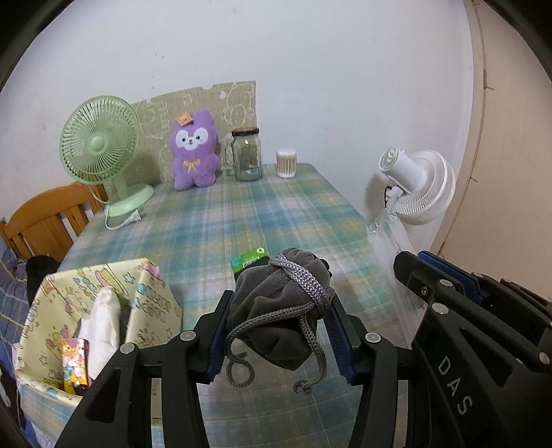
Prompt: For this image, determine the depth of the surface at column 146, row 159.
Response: About 53.9 centimeters

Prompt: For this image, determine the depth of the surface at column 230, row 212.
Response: About 43.0 centimeters

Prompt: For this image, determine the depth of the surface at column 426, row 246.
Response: About 114.4 centimeters

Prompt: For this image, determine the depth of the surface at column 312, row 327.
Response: About 9.0 centimeters

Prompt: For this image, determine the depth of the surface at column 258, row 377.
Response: About 18.4 centimeters

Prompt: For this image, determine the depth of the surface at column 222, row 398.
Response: About 16.4 centimeters

